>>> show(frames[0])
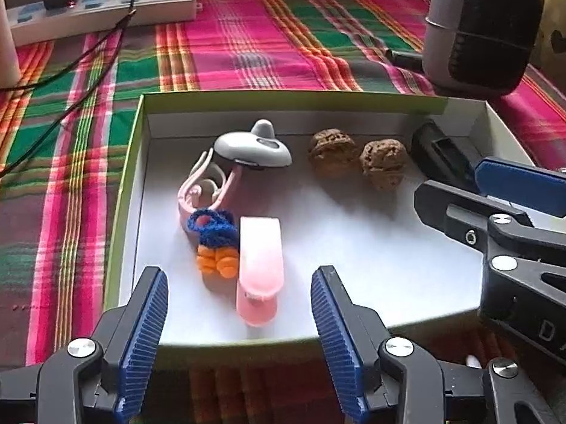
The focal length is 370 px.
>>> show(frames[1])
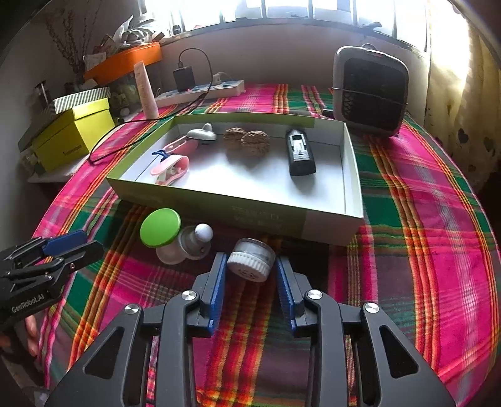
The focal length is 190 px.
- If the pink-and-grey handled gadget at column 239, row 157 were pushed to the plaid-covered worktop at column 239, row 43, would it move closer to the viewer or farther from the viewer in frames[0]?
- farther
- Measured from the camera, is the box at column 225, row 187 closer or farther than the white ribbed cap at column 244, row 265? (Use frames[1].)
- farther
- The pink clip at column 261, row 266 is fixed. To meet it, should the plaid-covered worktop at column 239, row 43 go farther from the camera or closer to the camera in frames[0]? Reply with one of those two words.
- closer
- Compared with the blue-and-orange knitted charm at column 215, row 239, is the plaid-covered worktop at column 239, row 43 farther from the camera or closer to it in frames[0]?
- farther
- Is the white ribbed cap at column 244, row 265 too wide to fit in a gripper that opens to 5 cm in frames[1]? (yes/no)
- no
